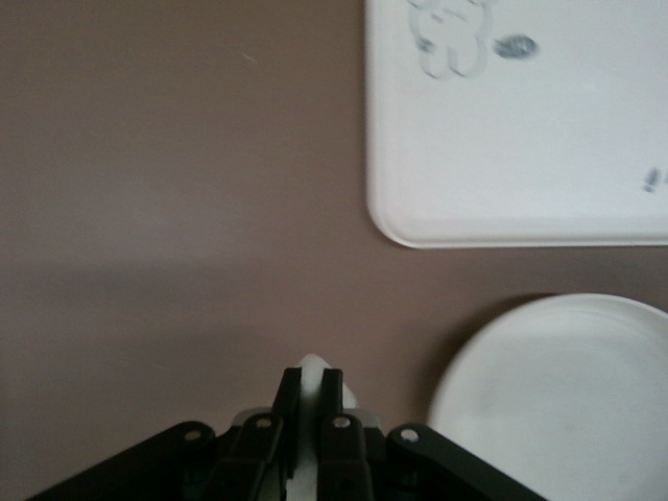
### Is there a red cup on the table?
No, there is no red cup in view.

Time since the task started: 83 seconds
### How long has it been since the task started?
It has been 83 seconds since the task started.

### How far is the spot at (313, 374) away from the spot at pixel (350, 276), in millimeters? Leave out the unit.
140

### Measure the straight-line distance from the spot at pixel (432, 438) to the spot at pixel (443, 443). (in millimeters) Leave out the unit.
3

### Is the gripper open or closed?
Mostly closed, fingers close together

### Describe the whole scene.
A black gripper reaches in from the bottom over a plain brown surface, with something whitish at its fingers. A white tray with rounded corners and grey printed drawings is at the top right, and a round white dish is at the bottom right.

